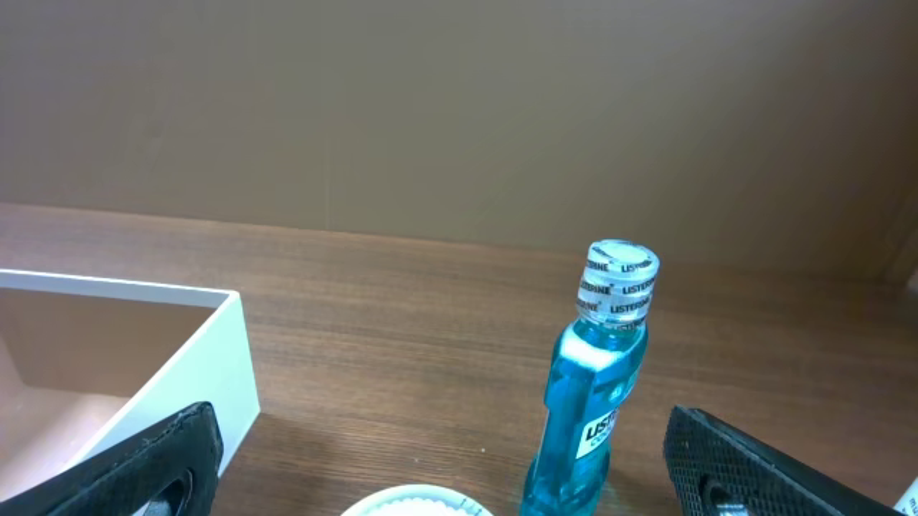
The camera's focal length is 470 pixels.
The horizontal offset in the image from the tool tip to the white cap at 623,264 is 0.07 metres right.
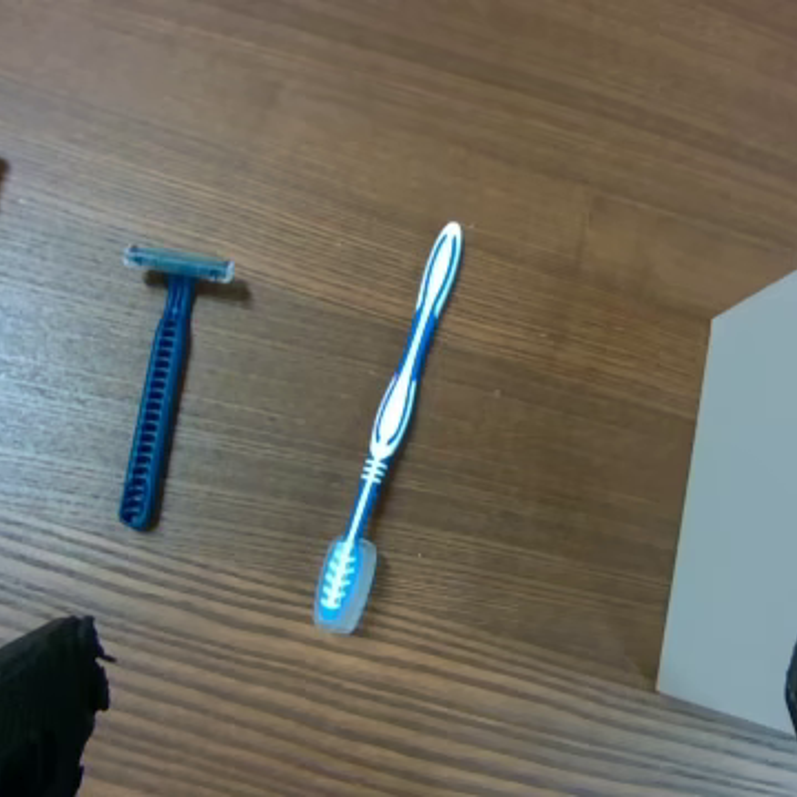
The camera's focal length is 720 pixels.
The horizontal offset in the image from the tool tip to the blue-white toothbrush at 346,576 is 0.04 metres left.
